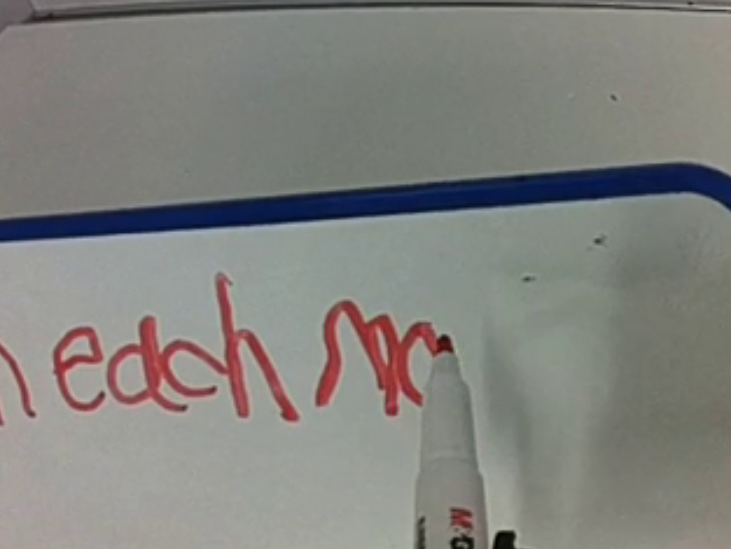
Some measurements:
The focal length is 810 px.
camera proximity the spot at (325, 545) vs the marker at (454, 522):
The marker at (454, 522)
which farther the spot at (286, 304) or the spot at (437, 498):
The spot at (286, 304)
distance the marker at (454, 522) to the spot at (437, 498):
0.5 cm
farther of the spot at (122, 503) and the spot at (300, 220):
The spot at (122, 503)
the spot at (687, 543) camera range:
18.1 cm
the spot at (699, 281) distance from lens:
16.0 cm
